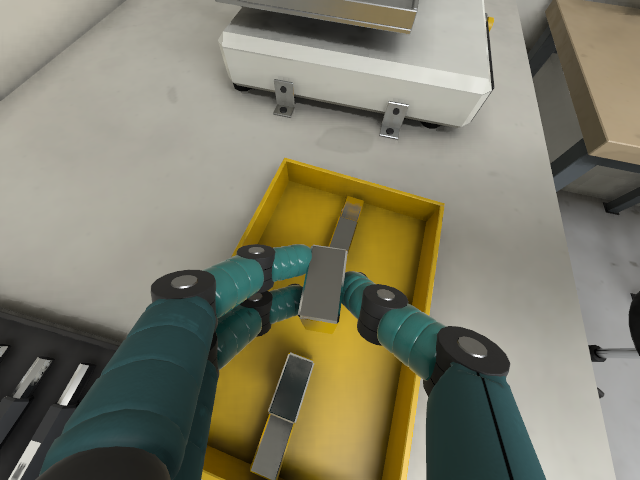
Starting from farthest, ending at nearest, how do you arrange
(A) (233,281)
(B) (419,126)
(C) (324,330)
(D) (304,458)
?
(B) (419,126) > (D) (304,458) > (C) (324,330) > (A) (233,281)

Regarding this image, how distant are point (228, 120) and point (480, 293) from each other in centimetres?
34.5

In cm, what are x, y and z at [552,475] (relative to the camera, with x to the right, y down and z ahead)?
(16.4, 16.6, 17.1)

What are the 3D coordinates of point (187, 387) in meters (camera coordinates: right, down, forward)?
(-0.026, 0.029, 0.047)

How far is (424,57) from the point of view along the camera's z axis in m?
0.26

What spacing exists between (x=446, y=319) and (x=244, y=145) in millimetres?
285

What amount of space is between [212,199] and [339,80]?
0.643ft

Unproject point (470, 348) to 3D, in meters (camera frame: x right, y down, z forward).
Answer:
(0.046, 0.033, 0.074)

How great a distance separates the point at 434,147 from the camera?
0.992 feet

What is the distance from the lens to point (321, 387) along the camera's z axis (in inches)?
7.32

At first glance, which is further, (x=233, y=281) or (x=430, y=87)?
(x=430, y=87)

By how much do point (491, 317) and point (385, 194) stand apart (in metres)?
0.14

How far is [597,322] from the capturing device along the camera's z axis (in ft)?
3.57

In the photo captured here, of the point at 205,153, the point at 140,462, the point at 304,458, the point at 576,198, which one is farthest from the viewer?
the point at 576,198

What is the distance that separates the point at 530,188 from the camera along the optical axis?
11.01 inches

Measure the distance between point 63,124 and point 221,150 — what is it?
0.660 ft

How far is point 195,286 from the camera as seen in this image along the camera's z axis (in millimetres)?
73

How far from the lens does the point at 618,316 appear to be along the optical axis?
1102mm

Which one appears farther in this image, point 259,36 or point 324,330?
point 259,36

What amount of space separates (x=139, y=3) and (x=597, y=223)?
80.47 inches

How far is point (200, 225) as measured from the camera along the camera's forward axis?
9.67 inches

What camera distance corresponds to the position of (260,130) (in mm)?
305
